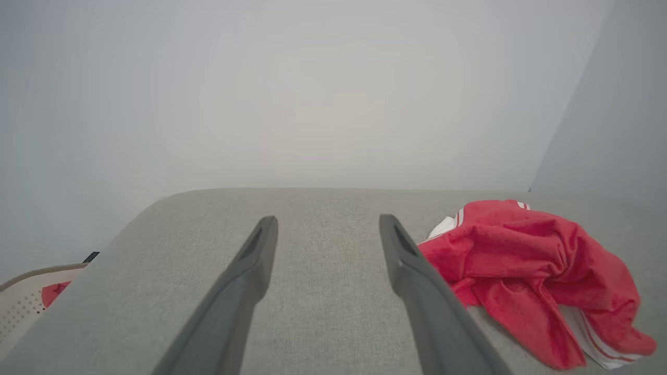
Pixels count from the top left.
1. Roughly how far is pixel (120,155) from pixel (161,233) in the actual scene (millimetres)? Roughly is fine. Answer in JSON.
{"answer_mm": 349}
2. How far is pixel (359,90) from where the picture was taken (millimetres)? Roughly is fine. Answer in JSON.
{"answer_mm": 578}
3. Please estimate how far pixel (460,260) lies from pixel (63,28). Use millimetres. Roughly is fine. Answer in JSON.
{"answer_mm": 749}
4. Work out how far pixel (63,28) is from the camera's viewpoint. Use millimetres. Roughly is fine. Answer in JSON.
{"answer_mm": 439}
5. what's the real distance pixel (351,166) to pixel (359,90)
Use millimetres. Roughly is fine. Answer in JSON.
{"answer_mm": 192}
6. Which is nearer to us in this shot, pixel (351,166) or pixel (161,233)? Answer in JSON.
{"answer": "pixel (161,233)"}
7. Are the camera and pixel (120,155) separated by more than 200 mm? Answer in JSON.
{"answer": true}
